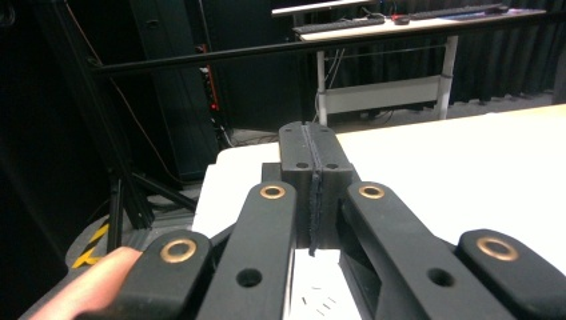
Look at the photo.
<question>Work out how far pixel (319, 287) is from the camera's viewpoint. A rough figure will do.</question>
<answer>Around 21 cm.</answer>
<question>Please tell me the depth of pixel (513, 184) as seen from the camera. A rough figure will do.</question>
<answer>About 35 cm from the camera.</answer>
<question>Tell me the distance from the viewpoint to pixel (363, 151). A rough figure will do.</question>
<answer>46 cm, roughly.</answer>
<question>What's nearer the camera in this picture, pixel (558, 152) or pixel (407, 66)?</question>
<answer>Pixel (558, 152), I think.</answer>
